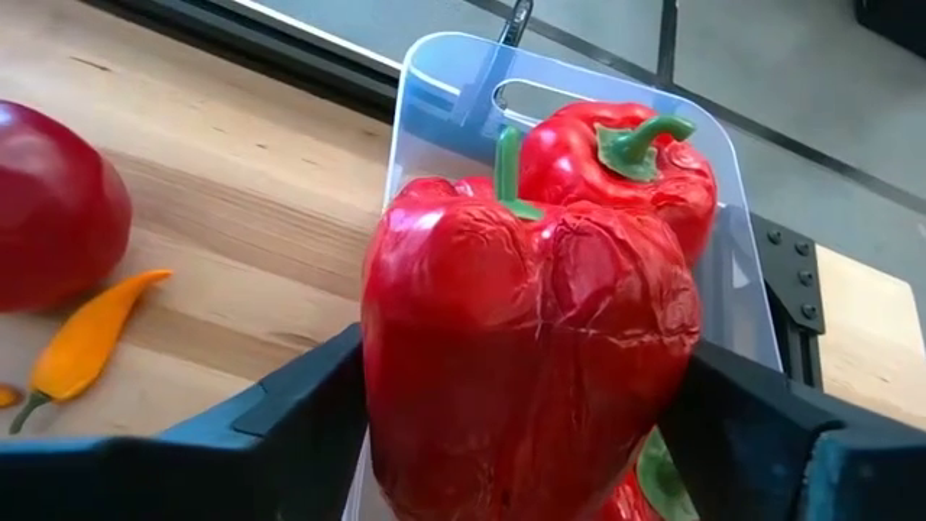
Q: If the green stem at (39,398) rolls and bumps the red pepper at (531,310), does the red pepper at (531,310) get pushed left or right as the camera sees it?
A: right
Q: When the gripper slides sideways to push the green stem at (39,398), which side of the gripper trails, left or right, from the camera's view?
A: right
Q: Starting above the red pepper at (531,310), does the gripper need to move right in the image to reach the red tomato at (65,204)?
A: no
Q: Towing the red pepper at (531,310) and the red tomato at (65,204) away from the lens together, is the red pepper at (531,310) the trailing one?
A: yes
Q: Sliding a ruler held flat across the picture from its top edge downward, which of the green stem at (39,398) or the red pepper at (531,310) does the ruler reach first?
A: the red pepper
Q: Suppose a leash fixed at the camera lets a toy go as far as the red tomato at (65,204) at most. Could the toy get to the red pepper at (531,310)?
A: yes
